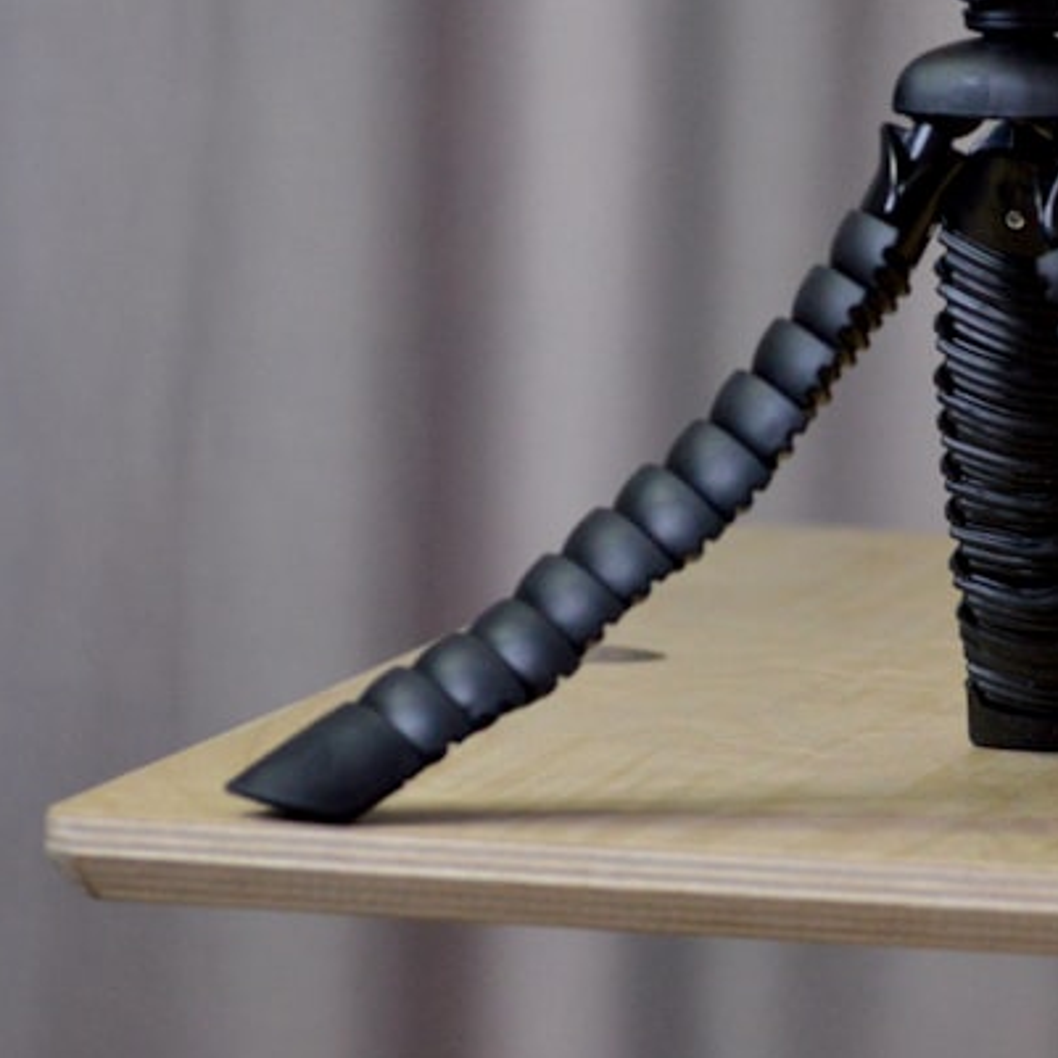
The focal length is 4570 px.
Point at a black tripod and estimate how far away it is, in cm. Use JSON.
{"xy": [1022, 362], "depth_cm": 85.9}
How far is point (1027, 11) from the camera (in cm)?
84.5
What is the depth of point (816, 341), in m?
0.839
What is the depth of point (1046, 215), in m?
0.833
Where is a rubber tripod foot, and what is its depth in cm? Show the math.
Pixel: (333, 766)
Edges: (233, 792), (418, 747)
Size in the image = sqrt((418 - 233)^2 + (792 - 747)^2) = 190 px
True size: about 3.3 cm
Depth = focal length * true size / size in the image = 4570 * 3.3 / 190 = 79.4 cm
